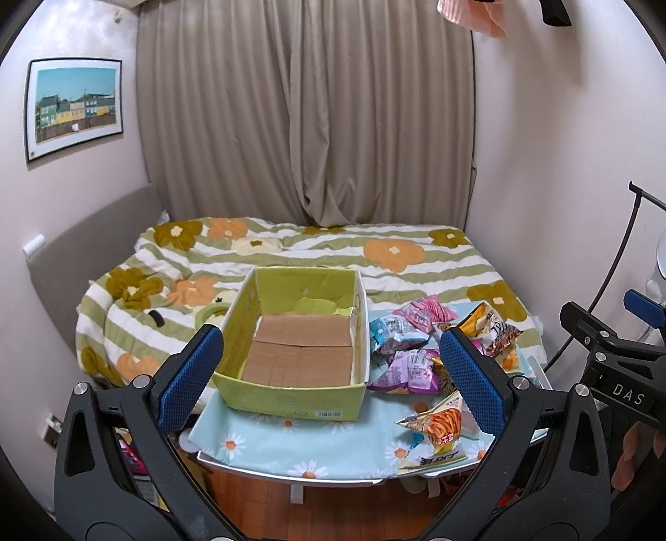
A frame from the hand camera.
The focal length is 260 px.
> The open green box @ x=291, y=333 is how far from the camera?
About 56.4 cm.
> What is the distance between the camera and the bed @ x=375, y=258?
About 119.1 cm.
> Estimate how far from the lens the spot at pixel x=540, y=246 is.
About 84.9 cm.
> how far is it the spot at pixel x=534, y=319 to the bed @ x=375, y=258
About 82.1 cm.
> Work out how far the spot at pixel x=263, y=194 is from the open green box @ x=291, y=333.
About 120.5 cm.
